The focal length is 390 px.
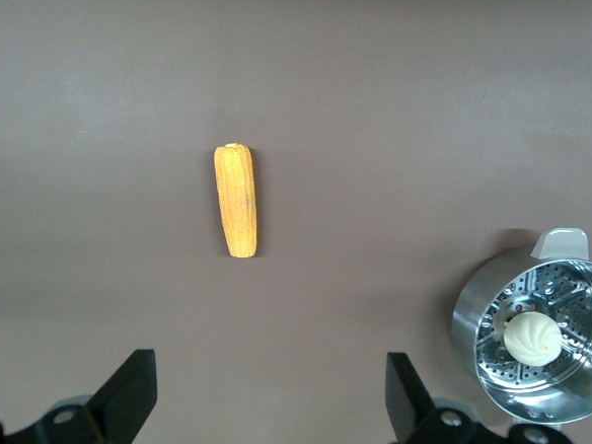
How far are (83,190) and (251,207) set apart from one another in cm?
24.5

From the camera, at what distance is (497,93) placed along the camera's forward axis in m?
0.55

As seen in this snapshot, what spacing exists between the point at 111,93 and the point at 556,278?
69.8 cm

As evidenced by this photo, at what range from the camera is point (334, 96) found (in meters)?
0.54

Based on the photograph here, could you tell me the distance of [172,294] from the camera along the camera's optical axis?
1.915 feet

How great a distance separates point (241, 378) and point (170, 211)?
10.95 inches

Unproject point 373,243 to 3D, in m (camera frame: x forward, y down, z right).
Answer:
(0.577, 0.032, 0.114)

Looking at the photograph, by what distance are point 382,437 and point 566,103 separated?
578 millimetres

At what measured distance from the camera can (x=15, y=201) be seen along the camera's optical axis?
55.7 centimetres

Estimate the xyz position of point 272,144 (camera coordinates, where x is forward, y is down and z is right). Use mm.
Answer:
(551, -109, -33)

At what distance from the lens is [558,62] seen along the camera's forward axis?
0.54m

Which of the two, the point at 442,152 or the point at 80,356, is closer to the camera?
the point at 442,152

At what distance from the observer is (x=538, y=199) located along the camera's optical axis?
57.0cm

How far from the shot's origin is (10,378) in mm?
600

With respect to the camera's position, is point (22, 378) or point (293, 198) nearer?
point (293, 198)

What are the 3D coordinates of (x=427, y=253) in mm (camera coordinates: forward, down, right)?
(581, 47, 195)

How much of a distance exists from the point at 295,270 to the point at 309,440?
28.4 centimetres

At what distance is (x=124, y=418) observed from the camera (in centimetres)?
12.3

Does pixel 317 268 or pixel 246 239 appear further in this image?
pixel 317 268

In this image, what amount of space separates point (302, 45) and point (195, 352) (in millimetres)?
474

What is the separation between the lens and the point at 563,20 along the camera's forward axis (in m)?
0.53
